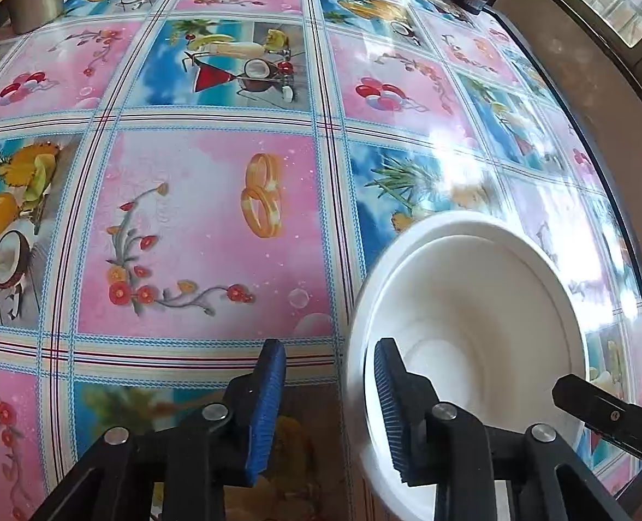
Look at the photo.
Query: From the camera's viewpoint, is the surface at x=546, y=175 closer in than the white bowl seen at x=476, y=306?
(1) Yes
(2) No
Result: (2)
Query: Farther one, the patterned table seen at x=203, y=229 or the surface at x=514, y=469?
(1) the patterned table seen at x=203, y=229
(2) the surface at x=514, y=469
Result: (1)
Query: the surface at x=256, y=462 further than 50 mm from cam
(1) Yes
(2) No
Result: (1)
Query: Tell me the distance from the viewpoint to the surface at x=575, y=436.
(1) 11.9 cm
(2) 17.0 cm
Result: (1)
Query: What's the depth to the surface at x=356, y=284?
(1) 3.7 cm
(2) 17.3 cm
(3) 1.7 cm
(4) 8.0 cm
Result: (2)
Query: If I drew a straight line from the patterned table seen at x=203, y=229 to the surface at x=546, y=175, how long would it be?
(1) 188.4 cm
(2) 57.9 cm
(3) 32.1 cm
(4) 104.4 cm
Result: (3)
